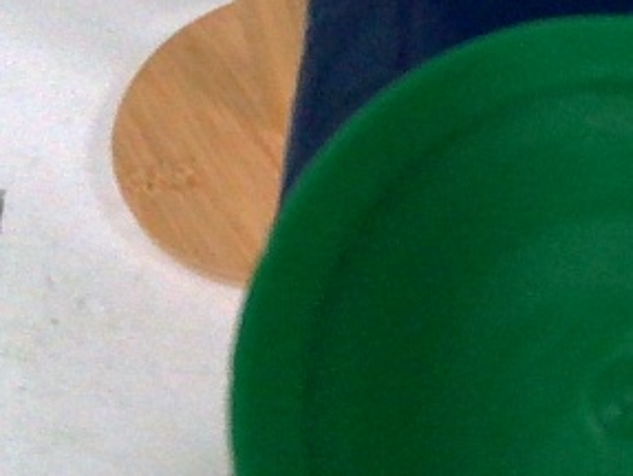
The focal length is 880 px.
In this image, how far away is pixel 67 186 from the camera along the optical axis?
1.011 feet

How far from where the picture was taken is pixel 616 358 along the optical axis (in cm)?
6.1

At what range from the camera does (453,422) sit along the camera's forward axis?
62 millimetres

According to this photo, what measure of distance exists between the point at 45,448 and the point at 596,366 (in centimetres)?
22.2

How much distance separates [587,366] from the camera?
2.40 inches

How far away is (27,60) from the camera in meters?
0.34

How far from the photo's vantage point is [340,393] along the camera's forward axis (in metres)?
0.06

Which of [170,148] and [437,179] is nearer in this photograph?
[437,179]

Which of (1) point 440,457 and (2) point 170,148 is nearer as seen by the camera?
(1) point 440,457

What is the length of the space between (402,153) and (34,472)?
22.0cm

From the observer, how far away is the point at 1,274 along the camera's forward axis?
0.956 ft

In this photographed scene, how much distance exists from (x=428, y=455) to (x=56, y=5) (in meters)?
0.34

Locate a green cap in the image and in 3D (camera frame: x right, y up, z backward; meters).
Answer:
[609, 388], at (0.021, -0.011, -0.061)

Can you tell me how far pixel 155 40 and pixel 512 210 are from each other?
11.78 inches

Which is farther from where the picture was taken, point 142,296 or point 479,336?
point 142,296

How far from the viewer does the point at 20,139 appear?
12.71 inches

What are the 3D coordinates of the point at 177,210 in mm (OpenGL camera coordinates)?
(-42, 9, -279)

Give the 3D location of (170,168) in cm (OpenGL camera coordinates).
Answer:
(-4.6, 2.2, -28.8)
